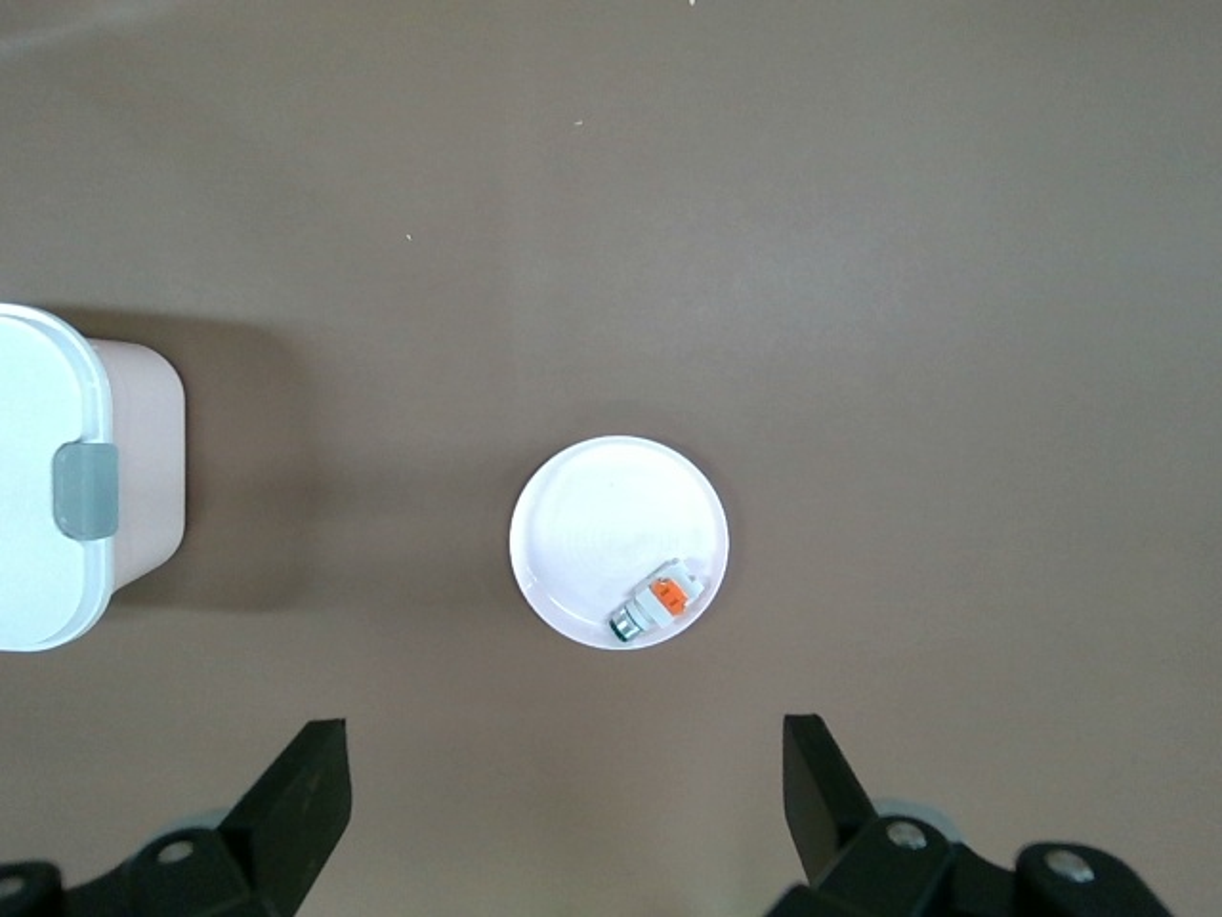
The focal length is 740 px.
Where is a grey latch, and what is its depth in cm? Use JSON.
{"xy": [86, 467], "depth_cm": 47.6}
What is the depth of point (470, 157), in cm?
60.3
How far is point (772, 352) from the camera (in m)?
0.616
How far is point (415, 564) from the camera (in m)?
0.650
